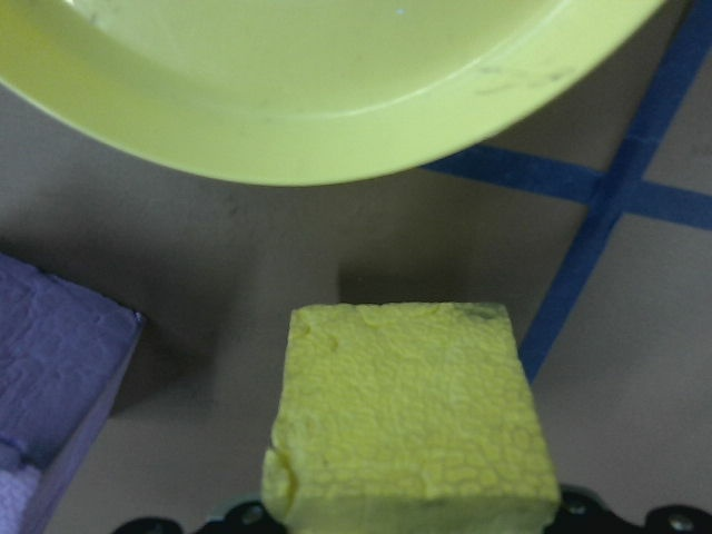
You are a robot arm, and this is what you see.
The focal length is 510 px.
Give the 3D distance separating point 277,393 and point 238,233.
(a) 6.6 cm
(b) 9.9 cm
(a)
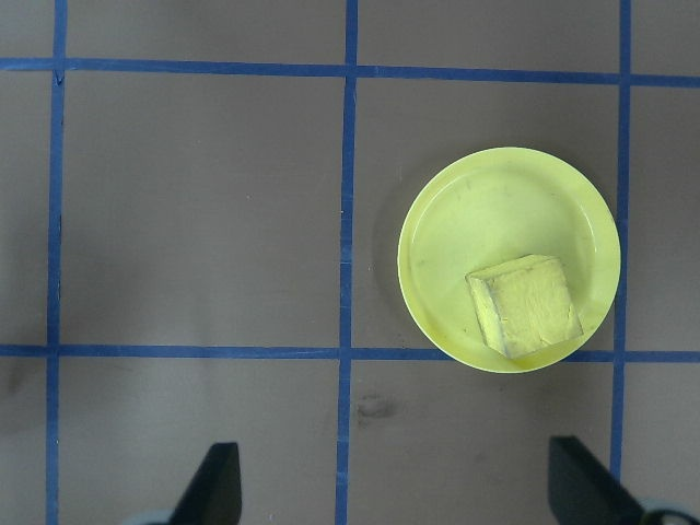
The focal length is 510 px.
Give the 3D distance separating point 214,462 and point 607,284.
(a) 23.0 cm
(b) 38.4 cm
(b)
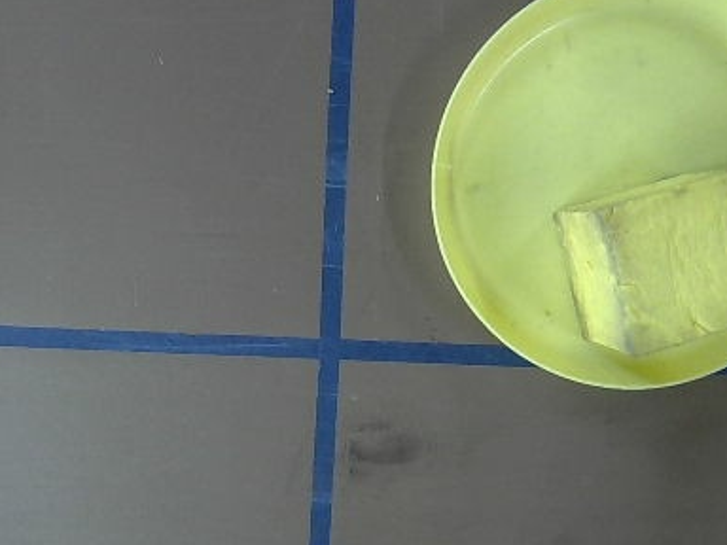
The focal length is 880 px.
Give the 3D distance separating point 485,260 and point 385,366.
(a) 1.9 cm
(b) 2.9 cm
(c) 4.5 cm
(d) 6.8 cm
(d)
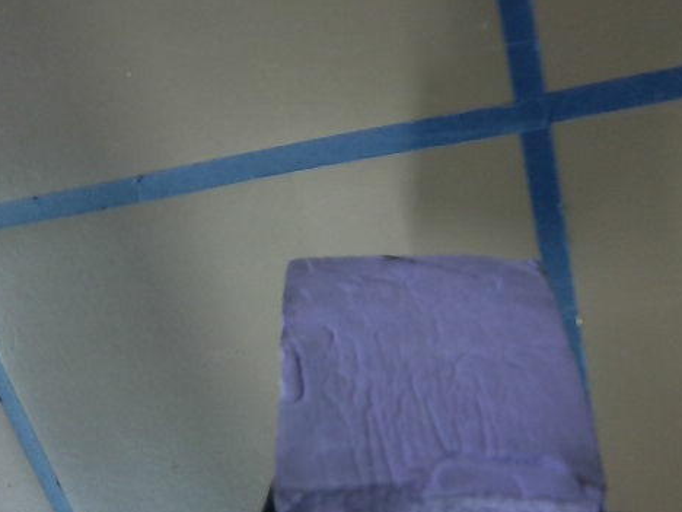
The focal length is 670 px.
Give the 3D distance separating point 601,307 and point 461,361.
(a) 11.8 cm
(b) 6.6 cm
(a)
